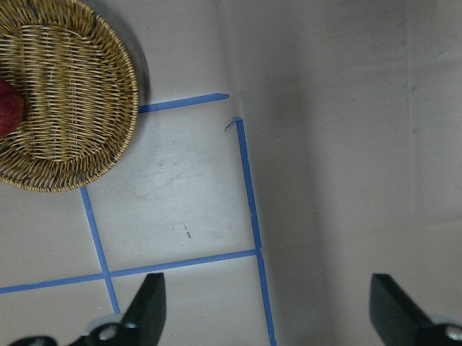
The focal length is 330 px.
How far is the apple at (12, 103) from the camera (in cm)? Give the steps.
Physical size ≈ 5.6 cm
Edges: (12, 86), (12, 132)
Size in the image = 132 − 86 = 46 px
Distance from the camera = focal length × physical size / size in the image = 330 × 5.6 / 46 = 40.2 cm
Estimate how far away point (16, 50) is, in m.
0.427
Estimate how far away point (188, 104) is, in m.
0.452
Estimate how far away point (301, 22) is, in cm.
43.2
